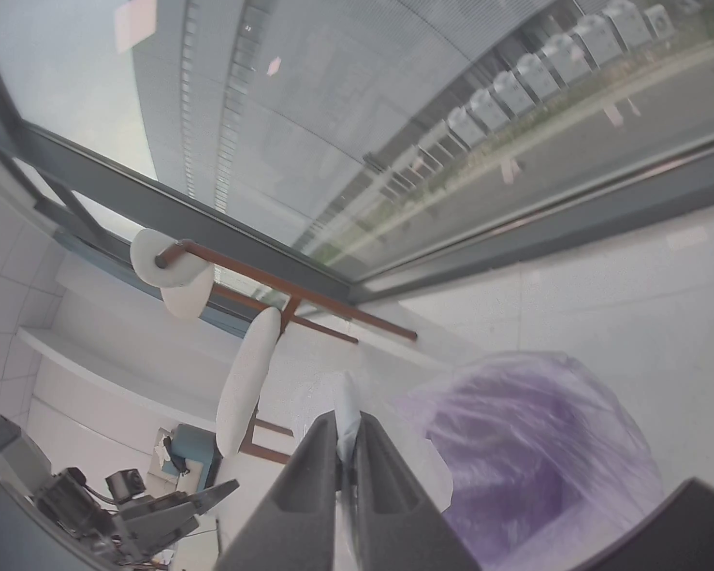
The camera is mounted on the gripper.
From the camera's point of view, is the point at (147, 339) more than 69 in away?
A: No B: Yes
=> B
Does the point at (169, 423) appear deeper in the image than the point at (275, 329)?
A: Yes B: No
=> A
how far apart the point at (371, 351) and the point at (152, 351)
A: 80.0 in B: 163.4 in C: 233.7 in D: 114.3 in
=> D
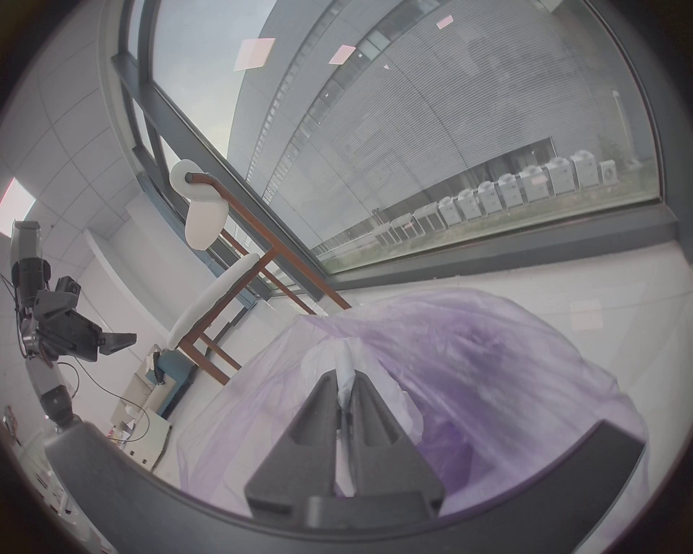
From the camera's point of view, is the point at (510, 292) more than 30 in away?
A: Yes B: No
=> B
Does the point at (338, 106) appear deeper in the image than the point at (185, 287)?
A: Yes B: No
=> B
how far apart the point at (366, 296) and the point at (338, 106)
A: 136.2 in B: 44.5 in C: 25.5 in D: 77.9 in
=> C
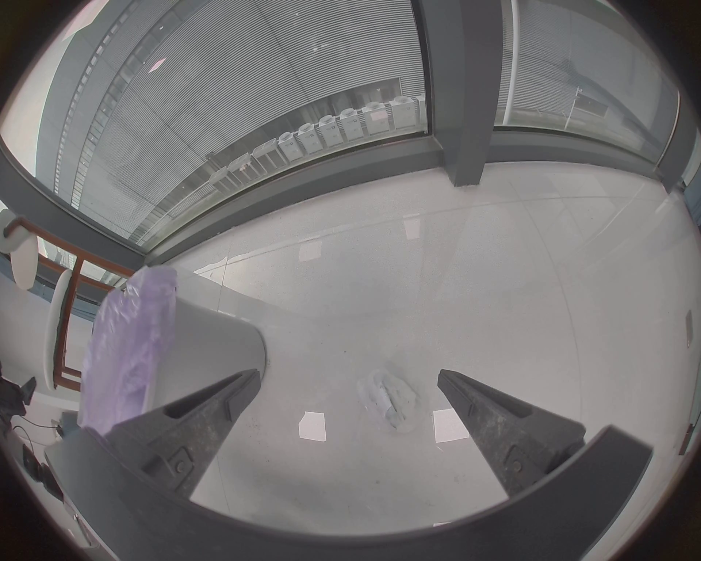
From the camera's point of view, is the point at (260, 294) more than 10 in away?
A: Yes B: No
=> A
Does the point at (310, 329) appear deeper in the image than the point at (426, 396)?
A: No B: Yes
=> B
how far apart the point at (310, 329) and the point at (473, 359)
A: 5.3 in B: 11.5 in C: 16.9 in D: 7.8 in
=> B
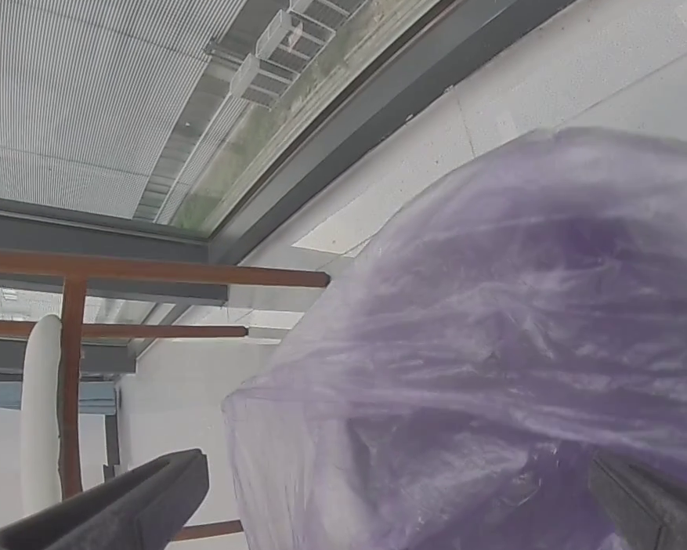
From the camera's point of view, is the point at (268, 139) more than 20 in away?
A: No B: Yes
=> B
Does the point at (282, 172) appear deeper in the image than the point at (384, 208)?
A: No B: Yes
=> B
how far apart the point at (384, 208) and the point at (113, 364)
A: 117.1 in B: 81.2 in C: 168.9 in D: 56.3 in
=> B
